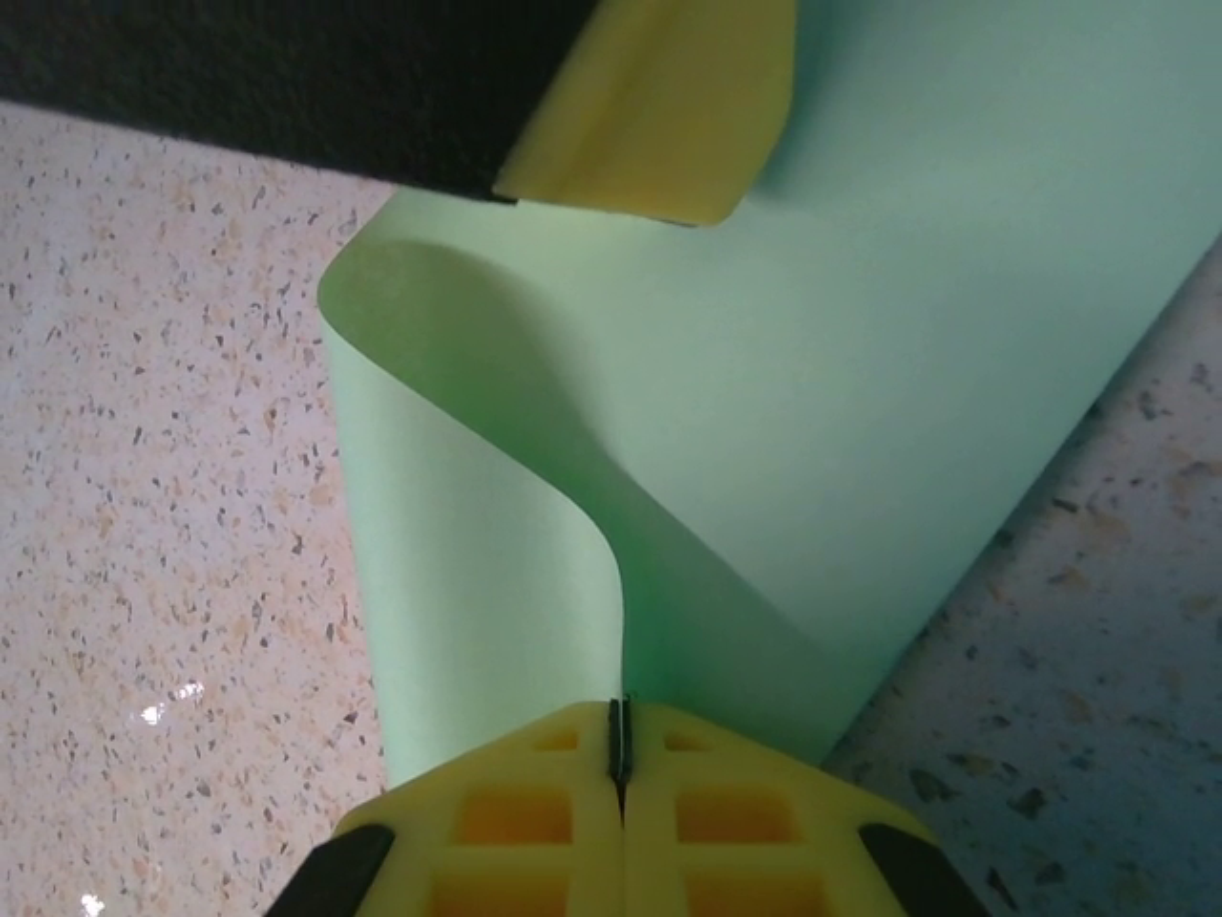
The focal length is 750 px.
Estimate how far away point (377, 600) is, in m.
0.122
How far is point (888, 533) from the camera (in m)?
0.085
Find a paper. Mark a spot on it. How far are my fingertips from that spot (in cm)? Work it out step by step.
Where the fingertips would meet: pixel (624, 744), depth ≈ 9.3 cm
Paper: pixel (770, 421), depth ≈ 9.2 cm
Ahead = object depth - fingertip depth = 9.2 - 9.3 = -0.1 cm
Right of the fingertips ≈ 1.8 cm
Down from the fingertips ≈ -4.0 cm
Total distance = √(ahead² + right² + down²) = √((-0.1)² + 1.8² + (-4.0)²) = 4.4 cm
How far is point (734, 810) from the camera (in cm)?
7.1
